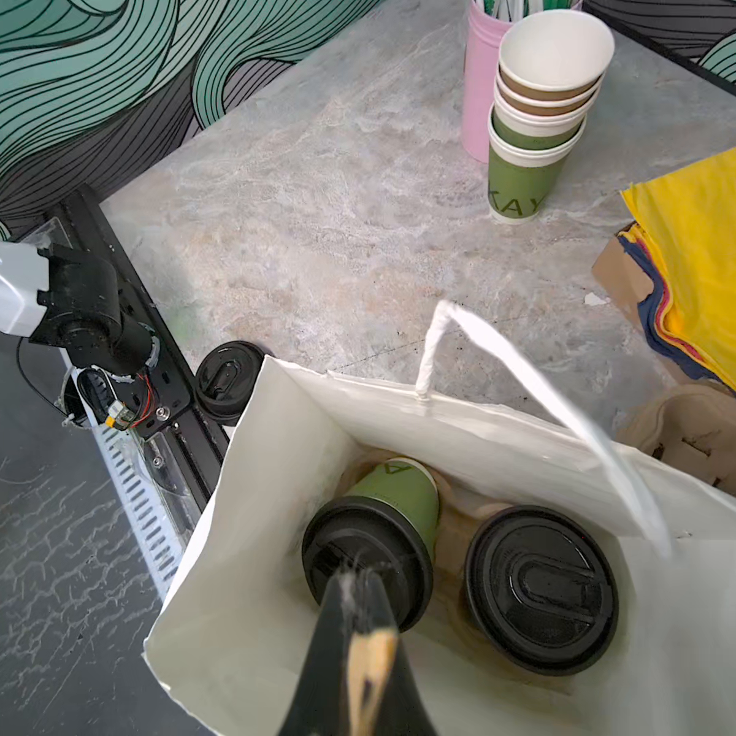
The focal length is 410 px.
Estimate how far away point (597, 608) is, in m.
0.245
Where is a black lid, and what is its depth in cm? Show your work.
Location: (539, 584)
Edge pixels: (491, 640), (592, 539)
Span in the image = sqrt((592 - 491)^2 + (640 - 539)^2) = 143 px
Physical span: about 8.6 cm
Depth = focal length * physical span / span in the image = 410 * 8.6 / 143 = 24.7 cm
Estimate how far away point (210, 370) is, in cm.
46.1
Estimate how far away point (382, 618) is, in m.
0.083
